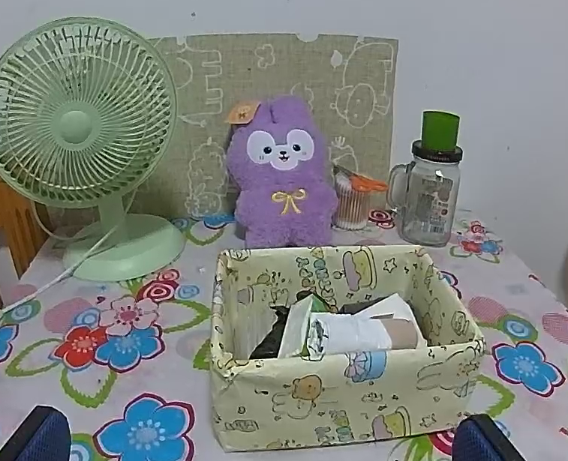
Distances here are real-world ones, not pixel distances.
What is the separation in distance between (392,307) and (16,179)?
1.354ft

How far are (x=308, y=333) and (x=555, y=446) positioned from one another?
247 millimetres

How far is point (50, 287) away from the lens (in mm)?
535

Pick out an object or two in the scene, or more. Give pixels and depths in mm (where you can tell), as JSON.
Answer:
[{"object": "green desk fan", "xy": [79, 145], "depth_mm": 435}, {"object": "lidded glass jar", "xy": [429, 194]}]

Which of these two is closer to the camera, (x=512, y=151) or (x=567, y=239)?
(x=512, y=151)

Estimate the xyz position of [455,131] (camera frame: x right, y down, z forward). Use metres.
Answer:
(0.232, -0.137, 0.587)

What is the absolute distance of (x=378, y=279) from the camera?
1.433ft

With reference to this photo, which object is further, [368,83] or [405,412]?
[368,83]

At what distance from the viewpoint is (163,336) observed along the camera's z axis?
456 mm

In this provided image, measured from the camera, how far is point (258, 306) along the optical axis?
0.434m

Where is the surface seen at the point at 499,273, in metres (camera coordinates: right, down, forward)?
(0.293, 0.053, 0.577)

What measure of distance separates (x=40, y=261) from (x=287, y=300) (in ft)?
1.277

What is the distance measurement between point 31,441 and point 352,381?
0.239 m

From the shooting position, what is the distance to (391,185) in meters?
0.660

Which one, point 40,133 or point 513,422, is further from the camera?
point 40,133

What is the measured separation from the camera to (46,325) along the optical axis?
18.29 inches

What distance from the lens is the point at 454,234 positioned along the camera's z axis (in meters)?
0.681

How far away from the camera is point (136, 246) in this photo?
59.3 centimetres
